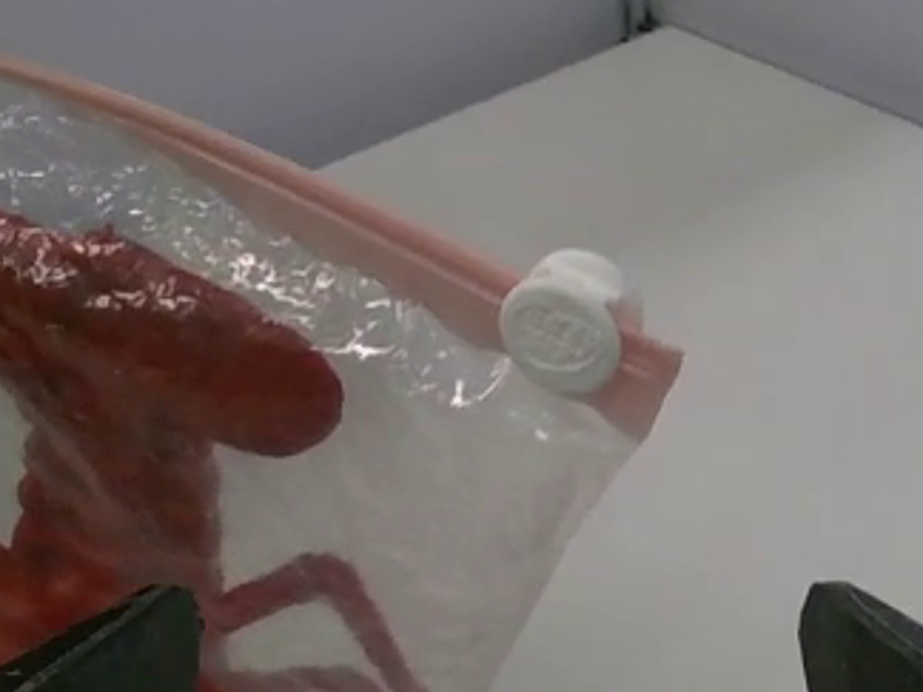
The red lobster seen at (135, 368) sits 86 mm from the gripper's fingertips.
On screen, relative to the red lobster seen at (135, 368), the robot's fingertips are lower.
